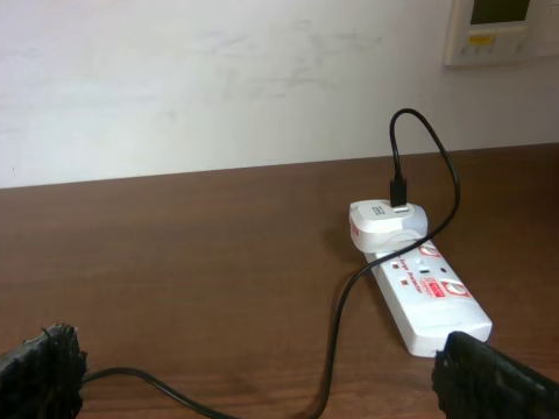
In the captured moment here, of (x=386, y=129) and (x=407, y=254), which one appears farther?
(x=386, y=129)

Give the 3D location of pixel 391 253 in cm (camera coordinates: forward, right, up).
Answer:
(36.0, 10.5, -4.1)

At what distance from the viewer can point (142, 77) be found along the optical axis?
0.537 m

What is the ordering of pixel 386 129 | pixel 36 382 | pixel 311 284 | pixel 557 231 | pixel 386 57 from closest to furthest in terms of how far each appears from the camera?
pixel 36 382 < pixel 311 284 < pixel 557 231 < pixel 386 57 < pixel 386 129

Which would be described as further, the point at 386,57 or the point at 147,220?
the point at 386,57

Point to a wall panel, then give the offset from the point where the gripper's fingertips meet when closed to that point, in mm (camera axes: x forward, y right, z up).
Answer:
(500, 28), offset (454, 319, 293)

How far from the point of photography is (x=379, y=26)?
0.541 meters

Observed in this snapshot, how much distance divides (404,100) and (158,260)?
1.444ft

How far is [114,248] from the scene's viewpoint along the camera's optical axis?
436 mm

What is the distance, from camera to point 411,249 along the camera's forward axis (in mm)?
366

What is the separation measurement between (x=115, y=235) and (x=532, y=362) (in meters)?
0.434

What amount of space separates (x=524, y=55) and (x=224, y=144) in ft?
1.549

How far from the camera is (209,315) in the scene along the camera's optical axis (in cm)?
33.7

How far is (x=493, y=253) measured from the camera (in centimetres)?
40.3

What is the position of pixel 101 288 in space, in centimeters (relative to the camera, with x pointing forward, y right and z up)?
(37.4, -18.0, -8.0)

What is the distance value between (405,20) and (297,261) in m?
0.386

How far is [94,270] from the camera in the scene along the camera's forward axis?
0.399m

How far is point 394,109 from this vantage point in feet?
1.982
